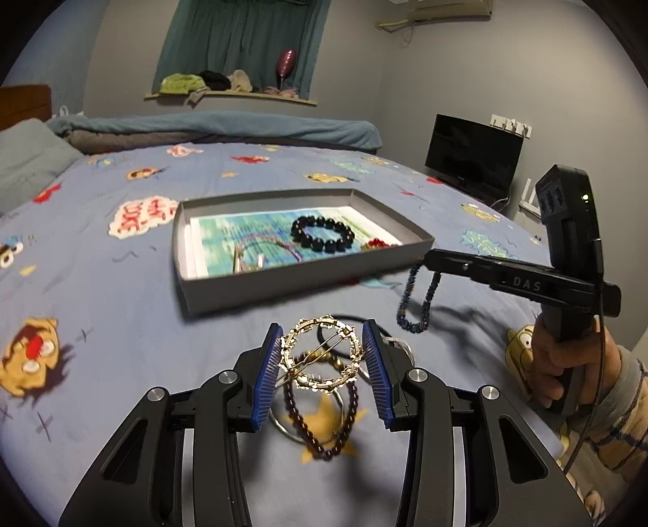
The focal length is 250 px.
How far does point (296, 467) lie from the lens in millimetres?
104

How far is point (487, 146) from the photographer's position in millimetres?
1196

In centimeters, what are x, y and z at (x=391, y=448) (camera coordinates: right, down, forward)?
(4.1, 11.0, 11.9)

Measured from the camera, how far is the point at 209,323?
0.592 ft

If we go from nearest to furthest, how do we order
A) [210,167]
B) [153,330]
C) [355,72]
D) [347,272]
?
[153,330] < [347,272] < [210,167] < [355,72]

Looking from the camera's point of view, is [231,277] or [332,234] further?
[332,234]

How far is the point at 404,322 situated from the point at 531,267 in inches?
4.78

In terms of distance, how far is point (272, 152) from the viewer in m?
0.863

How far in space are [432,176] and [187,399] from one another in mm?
2090

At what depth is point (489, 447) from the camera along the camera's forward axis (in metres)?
0.042

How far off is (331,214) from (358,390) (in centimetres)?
30.0

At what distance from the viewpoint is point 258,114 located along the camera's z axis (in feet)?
3.391

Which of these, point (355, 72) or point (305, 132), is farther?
point (355, 72)

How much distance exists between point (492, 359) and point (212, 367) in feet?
0.774

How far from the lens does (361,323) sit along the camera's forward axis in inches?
8.06

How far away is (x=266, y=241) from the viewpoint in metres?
0.298

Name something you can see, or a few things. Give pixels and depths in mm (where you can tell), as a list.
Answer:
- bed (120, 324): 152 mm
- grey tray (283, 280): 208 mm
- blue beaded bracelet (418, 300)
- dark bead bracelet (324, 422)

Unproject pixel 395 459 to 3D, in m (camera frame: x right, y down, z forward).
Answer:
(0.043, 0.115, 0.113)
